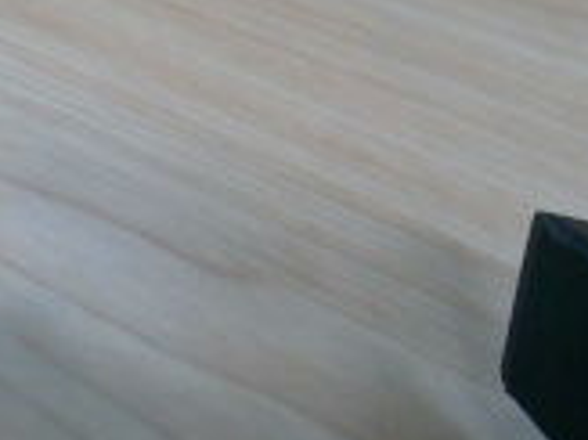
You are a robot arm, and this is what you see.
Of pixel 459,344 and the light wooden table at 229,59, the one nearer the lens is pixel 459,344.
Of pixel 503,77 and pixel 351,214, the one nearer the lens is pixel 351,214.
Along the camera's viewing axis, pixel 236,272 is 12.2 cm out.
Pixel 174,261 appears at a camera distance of 12.1 cm.
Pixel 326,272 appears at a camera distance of 12.5 cm.
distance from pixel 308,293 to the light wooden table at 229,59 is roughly 4.9 cm
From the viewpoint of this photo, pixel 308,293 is 12.3 cm away.
